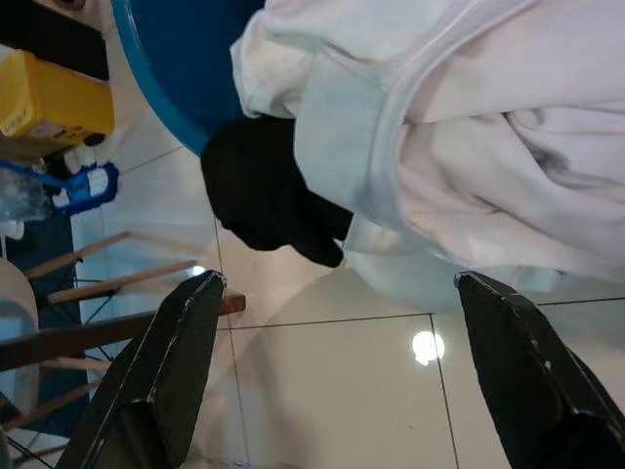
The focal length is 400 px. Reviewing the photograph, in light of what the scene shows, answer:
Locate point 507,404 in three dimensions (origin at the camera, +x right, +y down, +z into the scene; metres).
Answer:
(0.040, 0.035, 0.080)

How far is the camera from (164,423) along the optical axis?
6.9cm

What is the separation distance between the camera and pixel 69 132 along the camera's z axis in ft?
4.26

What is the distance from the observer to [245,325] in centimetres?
113.5

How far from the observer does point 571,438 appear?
6.5cm

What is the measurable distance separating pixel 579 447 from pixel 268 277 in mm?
1022

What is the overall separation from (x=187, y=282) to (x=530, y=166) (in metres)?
0.12

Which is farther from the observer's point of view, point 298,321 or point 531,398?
point 298,321

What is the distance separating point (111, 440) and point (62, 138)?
1557 millimetres

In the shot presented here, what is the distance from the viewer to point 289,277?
3.385 feet

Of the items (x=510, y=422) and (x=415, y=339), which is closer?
(x=510, y=422)

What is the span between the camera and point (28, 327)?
34.51 inches

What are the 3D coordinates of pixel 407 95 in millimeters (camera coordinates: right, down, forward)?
(30, -44, 126)

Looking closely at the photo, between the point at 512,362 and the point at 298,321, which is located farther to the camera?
the point at 298,321

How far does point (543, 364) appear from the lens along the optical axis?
0.236ft

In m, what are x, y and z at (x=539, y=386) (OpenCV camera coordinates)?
(0.041, 0.028, 0.071)

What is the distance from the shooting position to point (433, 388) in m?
0.82

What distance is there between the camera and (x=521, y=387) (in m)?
0.08

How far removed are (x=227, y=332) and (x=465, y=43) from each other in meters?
1.16

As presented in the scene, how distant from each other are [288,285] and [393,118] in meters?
0.93

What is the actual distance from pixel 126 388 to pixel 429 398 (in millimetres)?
877
